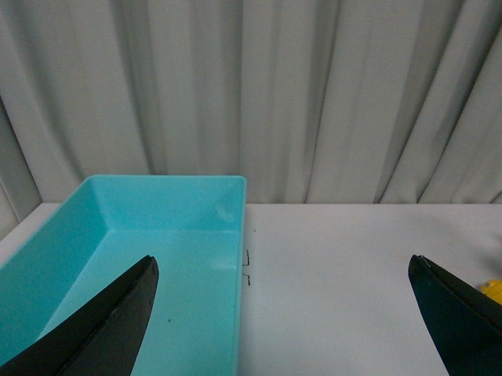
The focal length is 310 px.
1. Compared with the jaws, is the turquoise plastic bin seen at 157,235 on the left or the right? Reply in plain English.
Relative to the end effector, the turquoise plastic bin seen at 157,235 falls on the left.
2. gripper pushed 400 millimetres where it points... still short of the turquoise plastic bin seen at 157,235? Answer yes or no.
No.
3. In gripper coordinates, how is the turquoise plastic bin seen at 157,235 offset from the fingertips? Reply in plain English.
The hand-frame displacement from the fingertips to the turquoise plastic bin seen at 157,235 is 160 millimetres to the left, 244 millimetres down and 328 millimetres forward.
